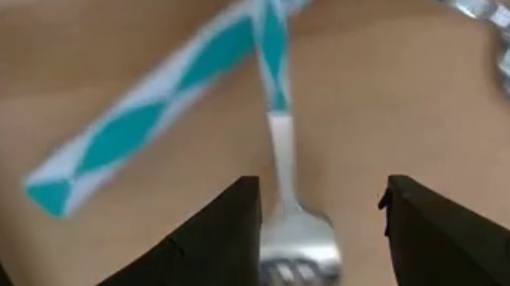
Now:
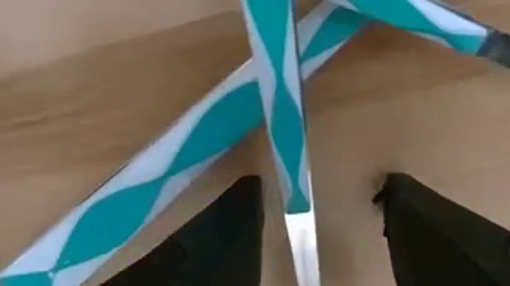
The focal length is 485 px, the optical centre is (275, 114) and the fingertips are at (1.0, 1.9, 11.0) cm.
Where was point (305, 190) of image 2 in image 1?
[284, 93]
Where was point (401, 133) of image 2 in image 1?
[366, 61]
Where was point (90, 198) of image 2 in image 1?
[105, 113]
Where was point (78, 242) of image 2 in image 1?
[95, 152]
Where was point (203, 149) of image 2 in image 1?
[200, 68]
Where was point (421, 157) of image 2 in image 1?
[381, 81]
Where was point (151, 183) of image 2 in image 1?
[159, 101]
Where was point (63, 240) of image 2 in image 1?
[82, 150]
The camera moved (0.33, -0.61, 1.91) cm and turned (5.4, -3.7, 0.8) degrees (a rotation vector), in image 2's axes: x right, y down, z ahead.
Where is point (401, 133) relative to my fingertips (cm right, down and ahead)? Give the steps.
In image 1: (366, 61)
Lens distortion: small
With the camera's turn undone = (366, 61) rotated by (-5.4, 3.7, -0.8) degrees = (398, 105)
Disparity in y = 105 - 133 = -28 px
Pixels from centre = 105 - 114 = -9 px
Depth = (focal length * move down - pixels from centre * move ahead) / disparity = (485 * (-0.61) - (-9) * 1.91) / (-28) = (-295.85 - (-17.19)) / (-28) = -278.66 / (-28) = 10.0 cm
Right of the camera = (x - centre x) * depth / focal length = (401 - 275) * 10.0 / 485 = 2.6 cm
Down from the camera = (y - centre y) * depth / focal length = (133 - 114) * 10.0 / 485 = 0.4 cm
From the fingertips = (right, down, depth) - fingertips = (2.6, 0.4, 10.0) - (1.0, 1.9, 11.0) = (1.6, -1.5, -1.0) cm
Between the fingers? maybe
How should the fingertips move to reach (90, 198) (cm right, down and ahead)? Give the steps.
In image 1: (105, 113)
Lens distortion: small
With the camera's turn undone = (105, 113) rotated by (-5.4, 3.7, -0.8) degrees = (139, 161)
Disparity in x = 139 - 90 = 49 px
Pixels from centre = 139 - 275 = -136 px
Depth = (focal length * move right - pixels from centre * move ahead) / disparity = (485 * 0.33 - (-136) * 1.91) / 49 = (160.05 - (-259.76)) / 49 = 419.81 / 49 = 8.6 cm
Right of the camera = (x - centre x) * depth / focal length = (90 - 275) * 8.6 / 485 = -3.3 cm
Down from the camera = (y - centre y) * depth / focal length = (198 - 114) * 8.6 / 485 = 1.5 cm
From the fingertips = (right, down, depth) - fingertips = (-3.3, 1.5, 8.6) - (1.0, 1.9, 11.0) = (-4.3, -0.4, -2.4) cm
Between the fingers? maybe
